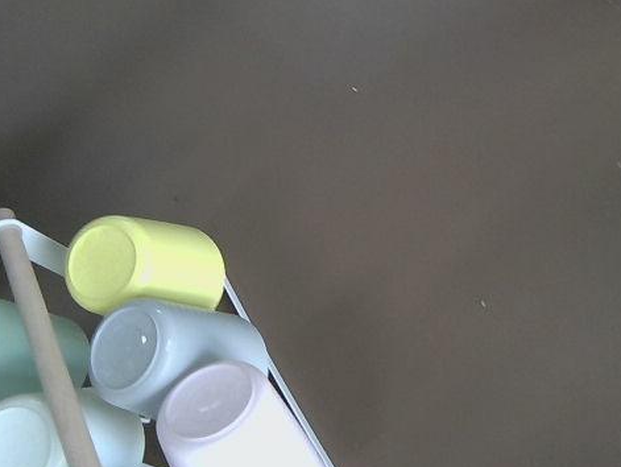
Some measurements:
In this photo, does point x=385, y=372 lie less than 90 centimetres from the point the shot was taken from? yep
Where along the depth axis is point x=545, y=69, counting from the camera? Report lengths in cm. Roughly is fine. ~49 centimetres
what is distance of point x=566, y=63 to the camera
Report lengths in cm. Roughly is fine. ~48 centimetres
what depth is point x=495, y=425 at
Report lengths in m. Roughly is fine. ~0.39 metres
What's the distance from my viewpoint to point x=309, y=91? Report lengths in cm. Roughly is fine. ~56 centimetres
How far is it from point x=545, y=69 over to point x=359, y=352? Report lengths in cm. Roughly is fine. ~27 centimetres
